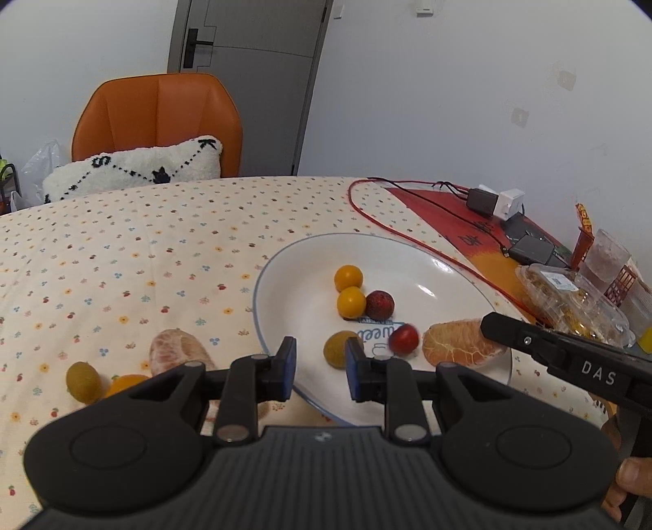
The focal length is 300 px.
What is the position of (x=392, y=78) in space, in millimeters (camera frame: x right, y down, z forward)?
(297, -825, 1072)

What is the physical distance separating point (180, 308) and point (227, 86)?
1660 mm

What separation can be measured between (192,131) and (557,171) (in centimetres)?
100.9

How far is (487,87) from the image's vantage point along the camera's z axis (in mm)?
724

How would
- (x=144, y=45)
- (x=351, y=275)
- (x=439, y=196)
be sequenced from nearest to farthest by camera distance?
(x=351, y=275) → (x=439, y=196) → (x=144, y=45)

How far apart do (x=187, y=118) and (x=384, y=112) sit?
0.840 meters

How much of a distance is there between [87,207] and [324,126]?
4.992 ft

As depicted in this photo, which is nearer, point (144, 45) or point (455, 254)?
point (455, 254)

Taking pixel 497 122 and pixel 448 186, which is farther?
pixel 497 122

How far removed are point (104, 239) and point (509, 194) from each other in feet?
2.227

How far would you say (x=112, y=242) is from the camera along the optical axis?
273 millimetres

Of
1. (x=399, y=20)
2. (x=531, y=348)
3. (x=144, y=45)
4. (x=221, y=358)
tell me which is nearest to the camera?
(x=531, y=348)

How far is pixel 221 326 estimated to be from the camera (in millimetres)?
221

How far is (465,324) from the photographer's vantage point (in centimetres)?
19.8

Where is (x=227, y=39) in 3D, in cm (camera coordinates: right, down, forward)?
(-51.7, -126.7, 122.6)

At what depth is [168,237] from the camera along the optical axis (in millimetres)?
297

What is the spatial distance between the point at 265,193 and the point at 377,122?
101.9 centimetres

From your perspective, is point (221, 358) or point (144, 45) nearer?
point (221, 358)

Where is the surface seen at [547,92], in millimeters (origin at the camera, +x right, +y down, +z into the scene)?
(628, -501, 551)

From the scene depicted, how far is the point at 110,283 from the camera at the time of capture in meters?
0.225

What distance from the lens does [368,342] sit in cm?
23.2

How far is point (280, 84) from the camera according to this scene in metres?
1.542

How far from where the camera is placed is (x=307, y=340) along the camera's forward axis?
22.0 cm
